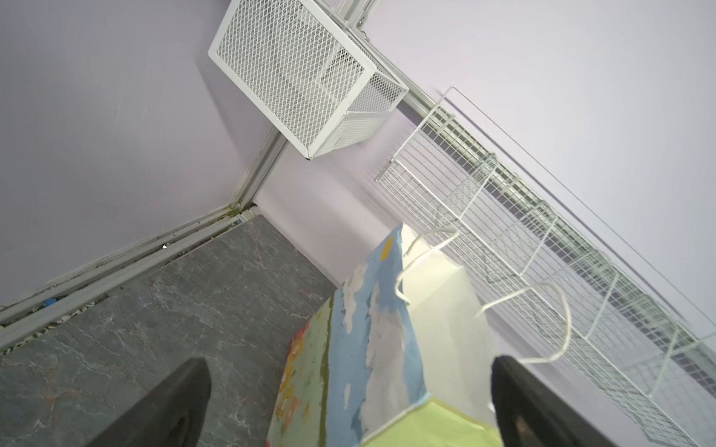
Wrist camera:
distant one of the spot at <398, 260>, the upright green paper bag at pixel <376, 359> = the spot at <398, 260>
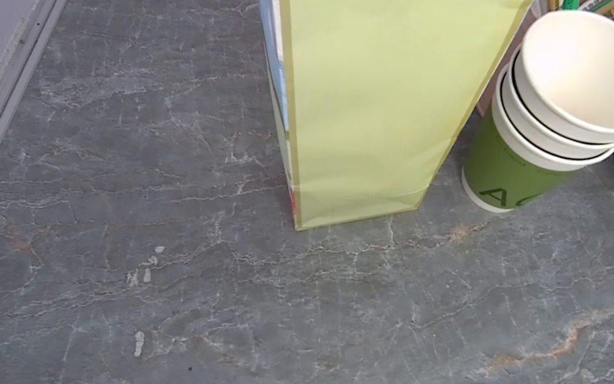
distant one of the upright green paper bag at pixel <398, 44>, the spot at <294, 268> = the spot at <294, 268>
